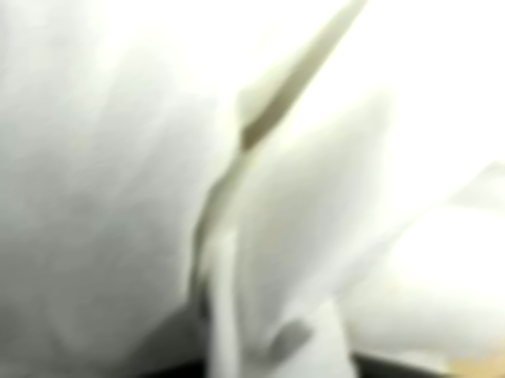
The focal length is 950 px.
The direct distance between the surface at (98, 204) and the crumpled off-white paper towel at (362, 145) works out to 3.5 cm.
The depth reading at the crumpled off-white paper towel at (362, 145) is 13.0 cm.
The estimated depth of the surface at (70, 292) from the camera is 13.1 cm.
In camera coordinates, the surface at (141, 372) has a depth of 13.3 cm.
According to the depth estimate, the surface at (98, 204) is 12.8 cm from the camera.
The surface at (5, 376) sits 13.6 cm from the camera.
